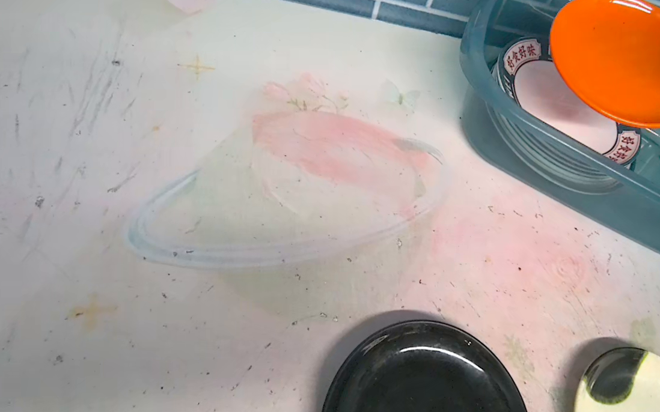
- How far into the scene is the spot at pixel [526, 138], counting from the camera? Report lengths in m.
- 0.377m.
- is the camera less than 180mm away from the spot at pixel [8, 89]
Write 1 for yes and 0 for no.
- 0
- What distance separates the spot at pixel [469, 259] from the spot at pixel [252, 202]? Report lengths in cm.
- 18.9cm.
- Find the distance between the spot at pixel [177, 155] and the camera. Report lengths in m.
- 0.354m.
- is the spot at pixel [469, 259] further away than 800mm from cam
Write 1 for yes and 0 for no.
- 0
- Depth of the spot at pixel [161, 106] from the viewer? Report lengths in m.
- 0.377m.
